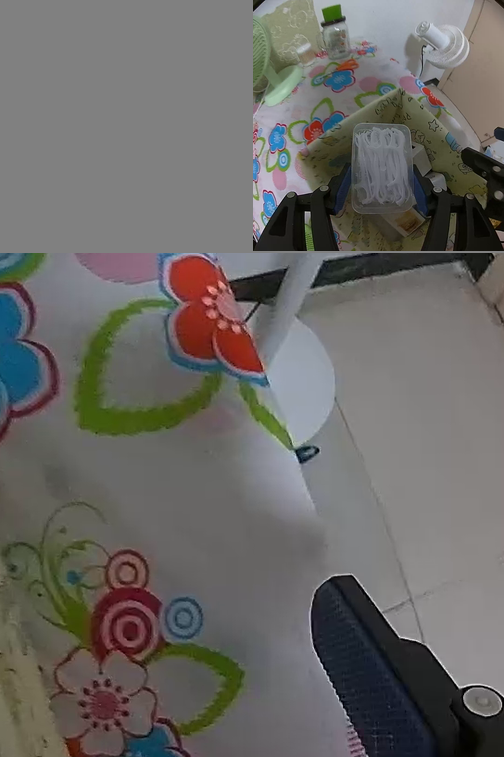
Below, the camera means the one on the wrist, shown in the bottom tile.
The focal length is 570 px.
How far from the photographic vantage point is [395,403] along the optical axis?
109.9 cm

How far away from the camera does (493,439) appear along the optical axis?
3.699ft

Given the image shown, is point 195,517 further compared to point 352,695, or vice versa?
point 195,517

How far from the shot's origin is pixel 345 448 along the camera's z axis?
1052 mm

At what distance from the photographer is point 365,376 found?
1.102 metres

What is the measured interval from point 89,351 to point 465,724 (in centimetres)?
21.4

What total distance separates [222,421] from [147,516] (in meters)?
0.052

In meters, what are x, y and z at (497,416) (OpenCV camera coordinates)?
(0.539, -0.168, 1.143)

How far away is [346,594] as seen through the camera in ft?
0.380

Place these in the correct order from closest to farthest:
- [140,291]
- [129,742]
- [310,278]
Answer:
1. [129,742]
2. [140,291]
3. [310,278]

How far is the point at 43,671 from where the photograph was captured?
203 millimetres

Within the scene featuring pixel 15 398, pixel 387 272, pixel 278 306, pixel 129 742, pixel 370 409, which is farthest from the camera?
pixel 387 272

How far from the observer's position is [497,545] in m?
1.070

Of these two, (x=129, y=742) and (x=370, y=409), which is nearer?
(x=129, y=742)

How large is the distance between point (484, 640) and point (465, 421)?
1.424 ft

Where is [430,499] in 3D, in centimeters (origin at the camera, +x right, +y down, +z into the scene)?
(34.5, -0.4, 106.3)

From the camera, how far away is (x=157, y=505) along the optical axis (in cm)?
22.7

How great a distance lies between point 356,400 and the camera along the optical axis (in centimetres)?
108.3

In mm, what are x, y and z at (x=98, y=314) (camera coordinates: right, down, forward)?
(-68, -87, 243)

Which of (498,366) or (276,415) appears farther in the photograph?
(498,366)

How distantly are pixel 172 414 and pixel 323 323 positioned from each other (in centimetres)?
95.6

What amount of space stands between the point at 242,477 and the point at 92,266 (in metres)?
0.125

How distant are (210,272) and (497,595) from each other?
3.216 feet
